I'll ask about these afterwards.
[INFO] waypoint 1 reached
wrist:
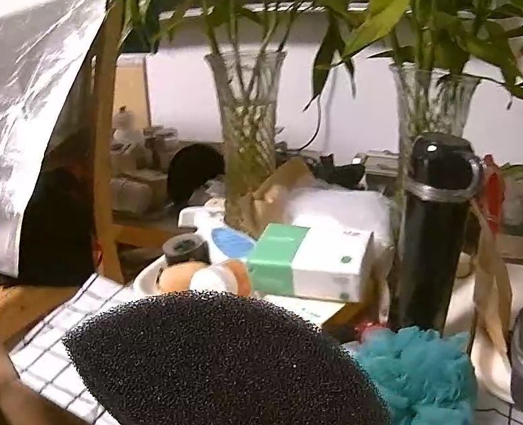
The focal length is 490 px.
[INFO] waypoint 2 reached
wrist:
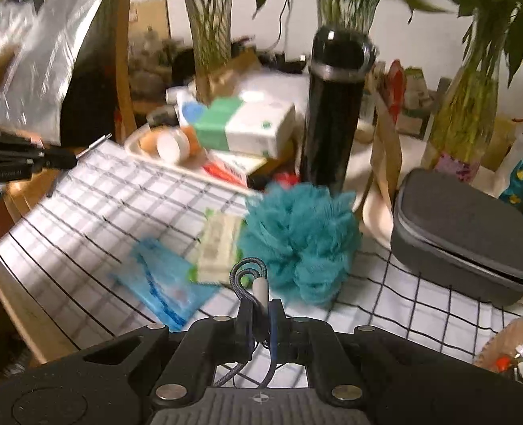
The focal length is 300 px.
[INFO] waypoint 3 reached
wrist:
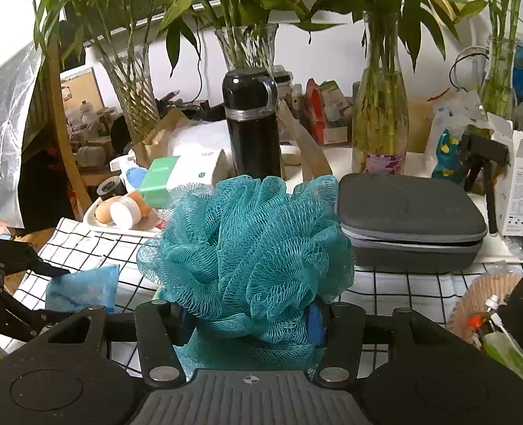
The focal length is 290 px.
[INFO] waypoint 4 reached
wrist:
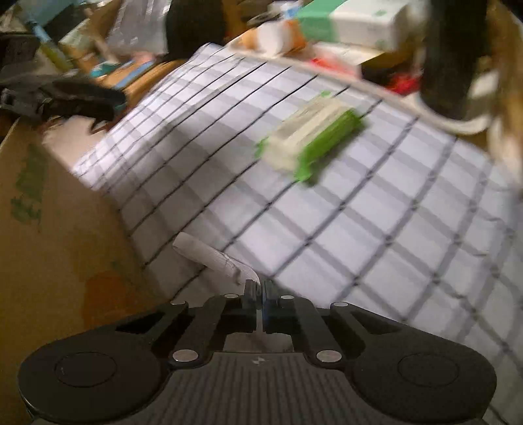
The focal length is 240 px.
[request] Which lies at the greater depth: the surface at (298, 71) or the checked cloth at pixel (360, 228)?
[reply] the surface at (298, 71)
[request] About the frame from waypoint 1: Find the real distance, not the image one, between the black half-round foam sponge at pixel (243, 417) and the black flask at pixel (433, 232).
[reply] 37.9 cm
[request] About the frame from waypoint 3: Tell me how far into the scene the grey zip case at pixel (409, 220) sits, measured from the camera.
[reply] 31.7 cm
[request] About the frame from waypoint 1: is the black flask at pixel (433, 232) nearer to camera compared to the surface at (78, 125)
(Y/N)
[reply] Y
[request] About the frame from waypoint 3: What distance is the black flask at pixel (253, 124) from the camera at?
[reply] 33.0 cm
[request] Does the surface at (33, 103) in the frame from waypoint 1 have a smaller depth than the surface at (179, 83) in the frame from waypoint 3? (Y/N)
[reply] Y
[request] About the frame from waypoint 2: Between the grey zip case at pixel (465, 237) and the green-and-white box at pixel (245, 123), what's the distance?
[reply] 31.8 cm
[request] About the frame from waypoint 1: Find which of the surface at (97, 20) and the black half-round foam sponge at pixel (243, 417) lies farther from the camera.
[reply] the surface at (97, 20)
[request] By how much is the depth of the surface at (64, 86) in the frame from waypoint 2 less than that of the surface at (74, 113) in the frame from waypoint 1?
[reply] 27.7 cm
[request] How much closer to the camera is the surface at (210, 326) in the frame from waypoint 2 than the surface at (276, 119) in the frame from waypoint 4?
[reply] 15.4 cm
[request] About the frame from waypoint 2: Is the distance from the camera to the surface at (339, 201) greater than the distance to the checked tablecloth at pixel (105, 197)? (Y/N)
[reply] N
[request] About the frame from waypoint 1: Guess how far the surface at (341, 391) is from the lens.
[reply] 10.7 cm
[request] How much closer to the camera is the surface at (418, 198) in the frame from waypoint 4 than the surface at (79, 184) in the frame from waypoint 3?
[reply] 58.3 cm
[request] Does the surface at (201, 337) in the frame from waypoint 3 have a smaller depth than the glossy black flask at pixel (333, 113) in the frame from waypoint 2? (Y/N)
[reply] Y
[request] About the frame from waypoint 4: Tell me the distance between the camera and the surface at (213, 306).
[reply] 8.7 cm
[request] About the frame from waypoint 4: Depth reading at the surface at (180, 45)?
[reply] 46.6 cm
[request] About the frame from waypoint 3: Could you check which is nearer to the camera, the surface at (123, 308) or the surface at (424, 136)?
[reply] the surface at (123, 308)
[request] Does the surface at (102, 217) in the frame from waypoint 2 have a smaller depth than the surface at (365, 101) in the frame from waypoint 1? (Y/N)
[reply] Y
